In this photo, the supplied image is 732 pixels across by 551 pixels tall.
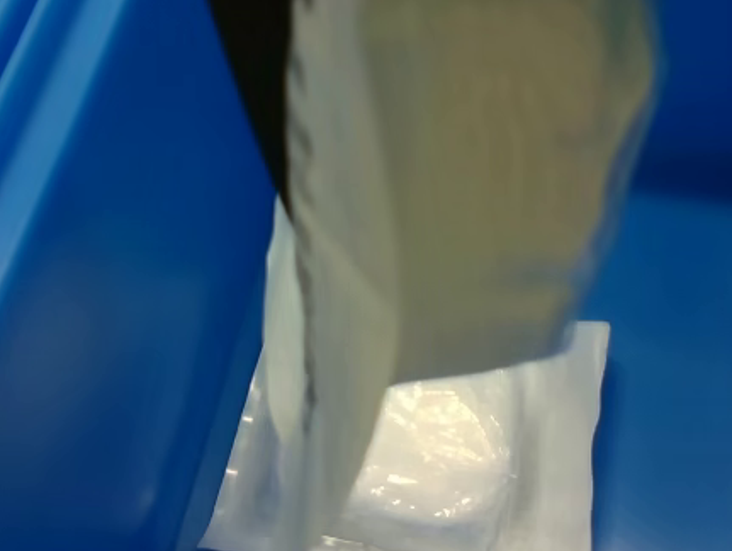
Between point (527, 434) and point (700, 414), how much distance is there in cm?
4.9

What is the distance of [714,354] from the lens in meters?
0.272

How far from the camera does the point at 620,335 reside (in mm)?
277

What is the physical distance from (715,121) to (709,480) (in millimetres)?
93

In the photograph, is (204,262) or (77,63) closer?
(77,63)

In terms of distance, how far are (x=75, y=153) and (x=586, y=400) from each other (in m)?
0.141

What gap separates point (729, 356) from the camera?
0.890 ft

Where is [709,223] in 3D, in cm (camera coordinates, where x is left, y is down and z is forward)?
(-9.4, -1.4, 29.0)

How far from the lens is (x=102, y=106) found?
0.174 metres

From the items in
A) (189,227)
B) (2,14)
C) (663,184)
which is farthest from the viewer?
(663,184)

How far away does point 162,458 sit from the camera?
233 mm

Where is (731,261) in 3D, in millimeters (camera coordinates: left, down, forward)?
(-98, -4, 284)

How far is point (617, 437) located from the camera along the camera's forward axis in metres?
0.261

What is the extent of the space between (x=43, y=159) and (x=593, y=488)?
0.506 ft

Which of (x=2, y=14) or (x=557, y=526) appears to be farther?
(x=557, y=526)

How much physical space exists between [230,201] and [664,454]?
12.2 cm

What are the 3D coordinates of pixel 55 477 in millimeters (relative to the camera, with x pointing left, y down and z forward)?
(53, 35, 182)

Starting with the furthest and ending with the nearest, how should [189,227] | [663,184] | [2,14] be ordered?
1. [663,184]
2. [189,227]
3. [2,14]

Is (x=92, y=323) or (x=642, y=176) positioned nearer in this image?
(x=92, y=323)

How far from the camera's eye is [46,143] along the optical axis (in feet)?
0.539

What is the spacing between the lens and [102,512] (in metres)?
0.205

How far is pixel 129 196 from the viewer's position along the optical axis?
0.191 meters

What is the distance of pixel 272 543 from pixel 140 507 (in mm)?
35
